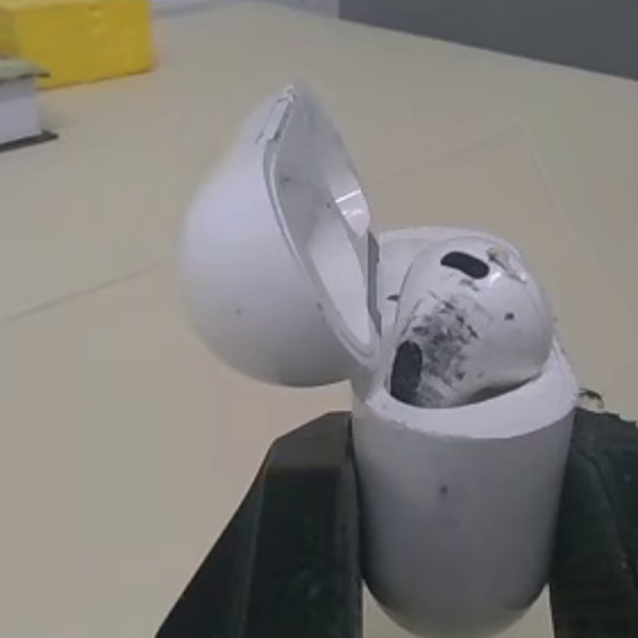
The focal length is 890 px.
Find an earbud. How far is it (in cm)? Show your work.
Pixel: (475, 321)
Edge pixels: (471, 237), (471, 403)
Size in pixels = 403 − 237 = 166 px
Actual size ≈ 1.5 cm
Distance = focal length × actual size ÷ size in pixels = 890 × 1.5 ÷ 166 = 8.0 cm
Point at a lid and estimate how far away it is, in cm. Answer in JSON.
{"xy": [278, 246], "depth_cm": 7.1}
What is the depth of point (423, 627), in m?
0.083
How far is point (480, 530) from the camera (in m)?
0.076
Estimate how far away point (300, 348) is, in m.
0.073
